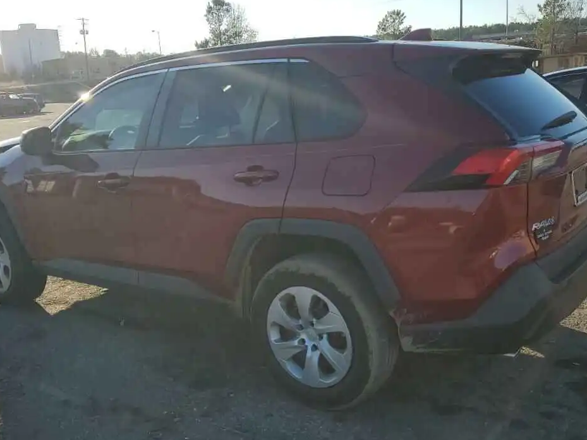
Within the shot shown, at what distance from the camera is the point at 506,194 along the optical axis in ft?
8.79

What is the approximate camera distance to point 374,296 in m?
3.02

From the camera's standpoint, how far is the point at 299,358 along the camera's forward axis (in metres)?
3.32

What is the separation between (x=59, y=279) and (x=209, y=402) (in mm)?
2956

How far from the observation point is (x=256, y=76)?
348cm

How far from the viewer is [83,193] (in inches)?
163

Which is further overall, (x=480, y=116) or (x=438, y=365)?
(x=438, y=365)

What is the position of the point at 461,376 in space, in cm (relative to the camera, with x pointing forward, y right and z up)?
(361, 95, -89)

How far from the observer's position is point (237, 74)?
358 cm

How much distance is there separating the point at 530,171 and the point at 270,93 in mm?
1399

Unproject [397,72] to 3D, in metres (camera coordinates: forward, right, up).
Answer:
(3.01, 0.49, 0.70)

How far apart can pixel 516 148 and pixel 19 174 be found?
3526mm

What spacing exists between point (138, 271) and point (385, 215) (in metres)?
1.77

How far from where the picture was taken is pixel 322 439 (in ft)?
9.93

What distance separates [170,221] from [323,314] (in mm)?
1077

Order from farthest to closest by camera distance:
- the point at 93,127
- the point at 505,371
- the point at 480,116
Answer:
the point at 93,127 > the point at 505,371 > the point at 480,116

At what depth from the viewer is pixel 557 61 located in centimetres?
4304

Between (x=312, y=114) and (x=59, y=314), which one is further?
(x=59, y=314)

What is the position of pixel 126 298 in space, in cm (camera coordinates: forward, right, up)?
(514, -136, -64)

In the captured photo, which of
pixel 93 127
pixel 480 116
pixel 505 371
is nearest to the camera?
pixel 480 116

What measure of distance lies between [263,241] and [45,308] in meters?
2.54

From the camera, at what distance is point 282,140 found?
324 centimetres

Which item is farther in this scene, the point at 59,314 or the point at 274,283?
the point at 59,314
